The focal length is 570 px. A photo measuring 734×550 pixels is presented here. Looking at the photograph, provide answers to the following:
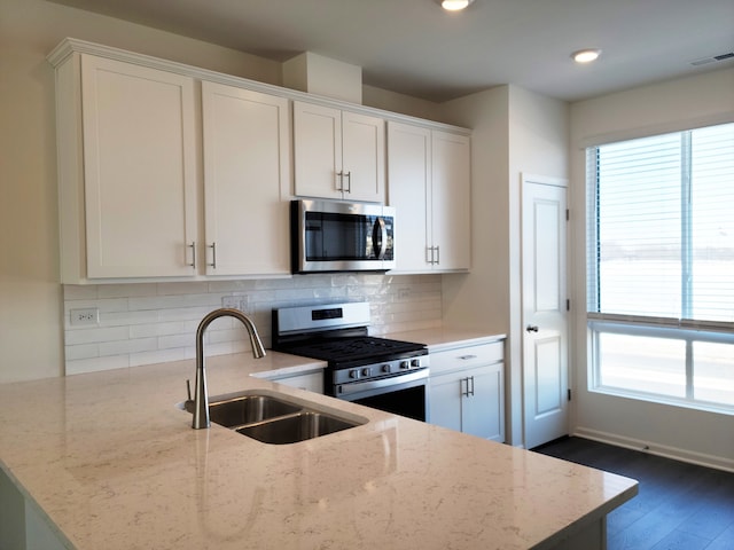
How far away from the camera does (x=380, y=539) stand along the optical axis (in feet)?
3.48

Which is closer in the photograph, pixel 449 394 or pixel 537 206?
pixel 449 394

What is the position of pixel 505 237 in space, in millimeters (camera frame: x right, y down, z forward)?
(975, -263, 4004)

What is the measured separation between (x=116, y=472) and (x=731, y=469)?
3.87 metres

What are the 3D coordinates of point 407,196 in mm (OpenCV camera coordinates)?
(270, -521, 3762)

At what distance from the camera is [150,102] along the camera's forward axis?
8.57 feet

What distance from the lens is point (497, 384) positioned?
392 centimetres

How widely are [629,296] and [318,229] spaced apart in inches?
97.6

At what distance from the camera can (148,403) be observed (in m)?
2.09

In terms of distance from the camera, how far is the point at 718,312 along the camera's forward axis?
3.77 metres

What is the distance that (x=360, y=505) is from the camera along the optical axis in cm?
120

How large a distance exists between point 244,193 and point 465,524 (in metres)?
2.19

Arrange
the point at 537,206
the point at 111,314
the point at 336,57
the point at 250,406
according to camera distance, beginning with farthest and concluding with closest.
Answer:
the point at 537,206 > the point at 336,57 > the point at 111,314 > the point at 250,406

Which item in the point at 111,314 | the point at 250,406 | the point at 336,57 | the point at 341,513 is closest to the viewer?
the point at 341,513

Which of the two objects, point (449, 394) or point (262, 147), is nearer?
point (262, 147)

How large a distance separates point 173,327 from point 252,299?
0.50 metres

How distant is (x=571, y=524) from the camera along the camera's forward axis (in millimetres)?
1135

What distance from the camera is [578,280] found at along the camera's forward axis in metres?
4.47

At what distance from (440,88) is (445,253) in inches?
46.4

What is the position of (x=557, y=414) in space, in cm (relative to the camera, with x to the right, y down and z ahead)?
(148, 108, 441)

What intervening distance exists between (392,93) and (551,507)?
136 inches

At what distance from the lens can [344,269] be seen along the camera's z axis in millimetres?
3301

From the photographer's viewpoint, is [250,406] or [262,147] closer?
[250,406]
